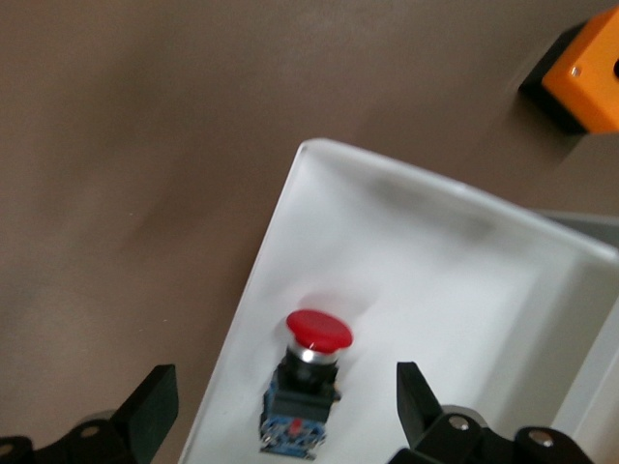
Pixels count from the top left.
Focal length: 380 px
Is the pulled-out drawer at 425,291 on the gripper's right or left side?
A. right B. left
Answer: A.
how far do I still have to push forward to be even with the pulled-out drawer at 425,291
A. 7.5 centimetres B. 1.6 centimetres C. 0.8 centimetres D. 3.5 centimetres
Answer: A.
